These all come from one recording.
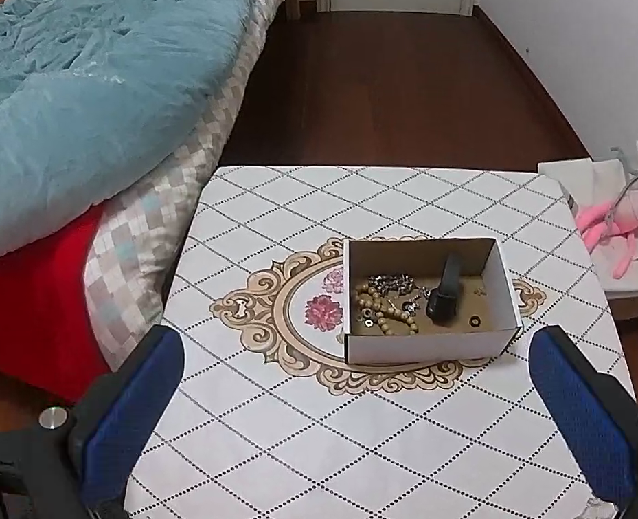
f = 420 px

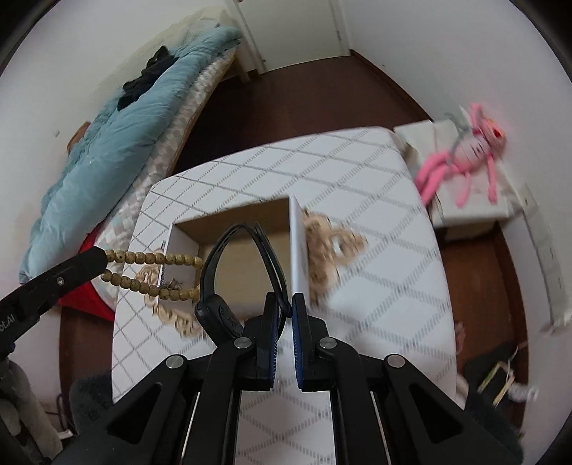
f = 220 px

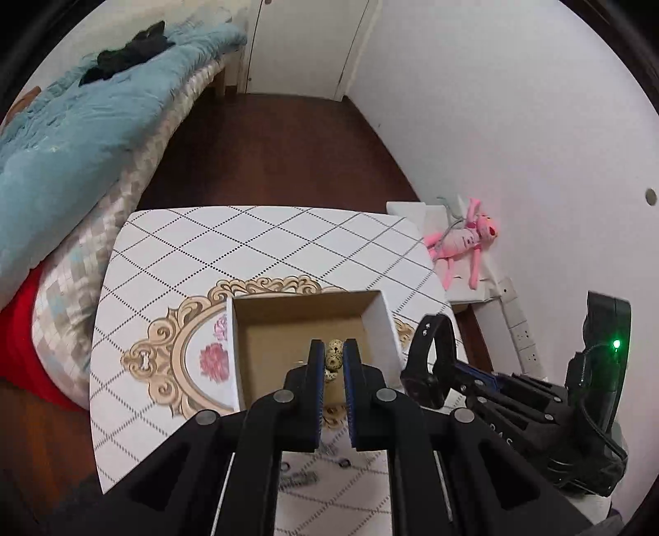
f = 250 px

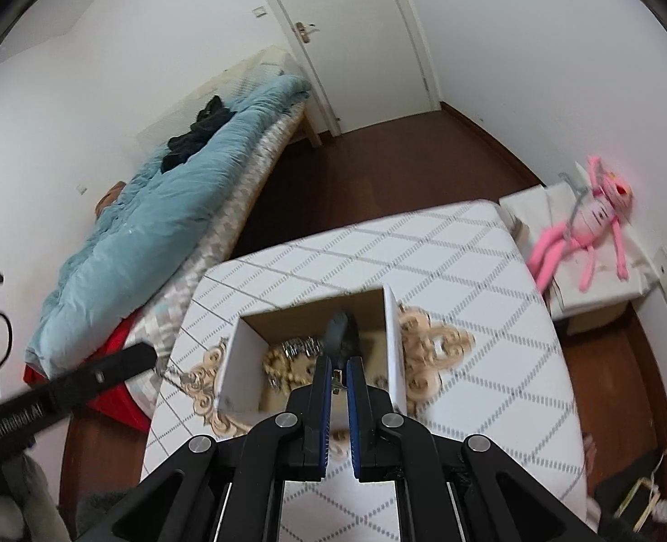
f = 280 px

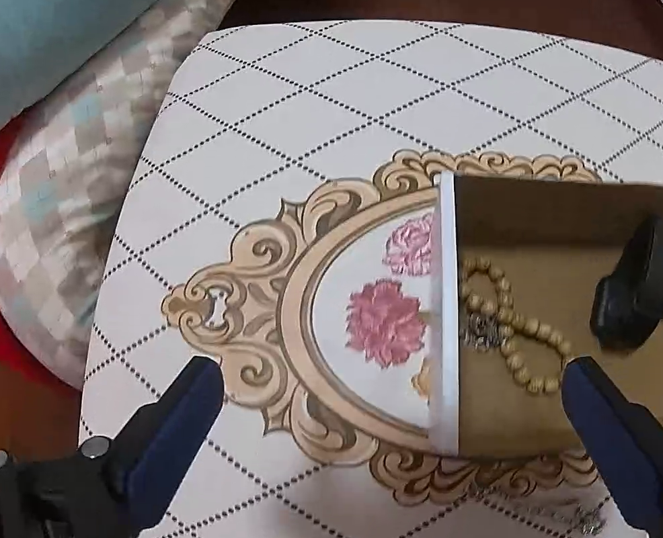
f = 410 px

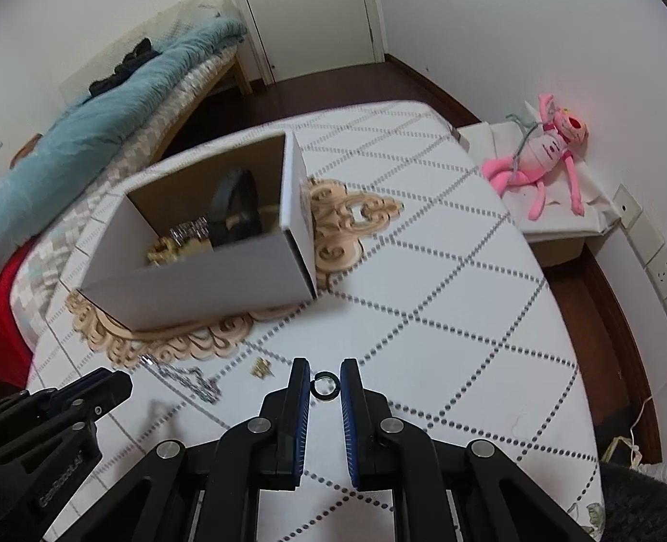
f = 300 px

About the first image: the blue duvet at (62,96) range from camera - 50 cm
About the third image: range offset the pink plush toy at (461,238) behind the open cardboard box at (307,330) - 47 cm
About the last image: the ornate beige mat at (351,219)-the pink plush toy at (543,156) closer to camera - the ornate beige mat
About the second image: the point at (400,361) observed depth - 6 cm
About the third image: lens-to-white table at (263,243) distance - 37 cm
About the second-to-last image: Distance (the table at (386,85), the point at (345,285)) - 15 cm
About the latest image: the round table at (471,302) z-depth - 18 cm
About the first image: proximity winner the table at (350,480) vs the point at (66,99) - the table at (350,480)
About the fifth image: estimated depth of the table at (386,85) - 28 cm
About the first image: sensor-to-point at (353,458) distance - 39 cm
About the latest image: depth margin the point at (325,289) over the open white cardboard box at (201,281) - 4 cm
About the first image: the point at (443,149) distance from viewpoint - 134 cm
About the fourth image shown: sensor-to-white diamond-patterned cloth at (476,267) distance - 32 cm
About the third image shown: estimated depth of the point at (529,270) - 64 cm
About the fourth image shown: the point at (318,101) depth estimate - 190 cm
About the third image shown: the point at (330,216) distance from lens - 44 cm
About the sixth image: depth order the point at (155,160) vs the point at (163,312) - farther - the point at (155,160)
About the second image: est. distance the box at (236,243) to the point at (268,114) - 125 cm
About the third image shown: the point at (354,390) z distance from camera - 9 cm
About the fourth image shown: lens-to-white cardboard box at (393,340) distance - 22 cm
